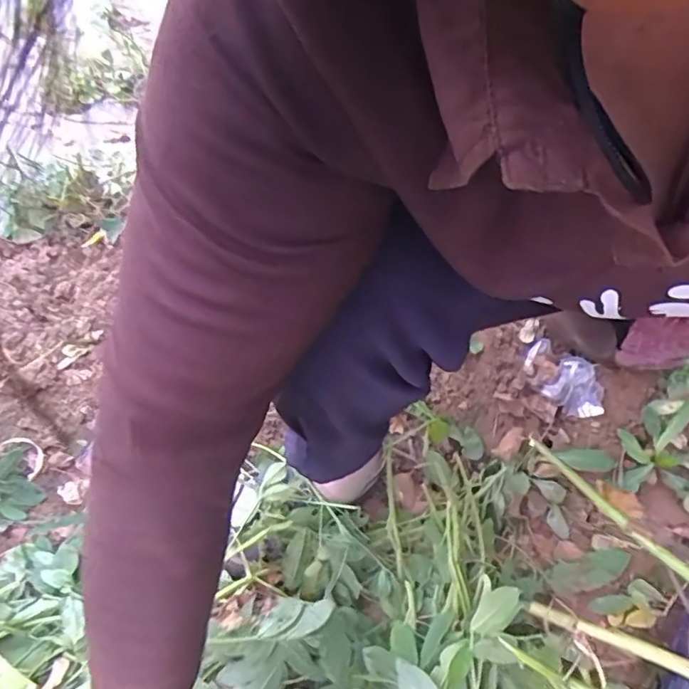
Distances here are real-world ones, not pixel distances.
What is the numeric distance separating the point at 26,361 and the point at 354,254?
26.11 inches

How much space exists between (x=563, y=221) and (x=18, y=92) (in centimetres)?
140.4

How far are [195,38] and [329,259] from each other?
0.339 feet

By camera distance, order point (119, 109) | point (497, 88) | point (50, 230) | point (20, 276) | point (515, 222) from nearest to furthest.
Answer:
point (497, 88)
point (515, 222)
point (20, 276)
point (50, 230)
point (119, 109)

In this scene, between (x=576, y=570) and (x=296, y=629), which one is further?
(x=576, y=570)

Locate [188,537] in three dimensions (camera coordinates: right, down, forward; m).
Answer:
(-0.093, 0.114, 0.326)

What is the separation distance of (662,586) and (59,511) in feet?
2.318

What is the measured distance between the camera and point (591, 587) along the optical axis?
61.3cm

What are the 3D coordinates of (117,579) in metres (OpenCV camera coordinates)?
(-0.128, 0.132, 0.308)

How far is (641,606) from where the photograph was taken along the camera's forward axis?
0.593 metres

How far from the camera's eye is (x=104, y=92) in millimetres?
1146

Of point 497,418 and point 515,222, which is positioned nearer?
point 515,222

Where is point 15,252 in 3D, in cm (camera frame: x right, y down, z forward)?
(-53.5, -15.0, 89.0)

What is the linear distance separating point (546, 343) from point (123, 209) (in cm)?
75.3

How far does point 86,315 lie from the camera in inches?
30.55

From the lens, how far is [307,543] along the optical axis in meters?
0.593

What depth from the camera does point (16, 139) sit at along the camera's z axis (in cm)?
105.0

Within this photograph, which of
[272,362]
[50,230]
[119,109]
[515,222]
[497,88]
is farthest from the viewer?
[119,109]

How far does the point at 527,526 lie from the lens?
656 mm

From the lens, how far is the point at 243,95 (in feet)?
0.677

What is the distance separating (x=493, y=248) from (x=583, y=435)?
53.9 centimetres

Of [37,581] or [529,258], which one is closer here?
[529,258]

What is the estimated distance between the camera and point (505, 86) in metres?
0.171
